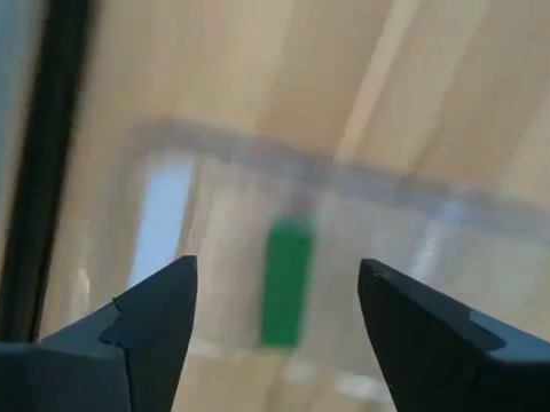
distance from fingertips to the green bar: 12 centimetres
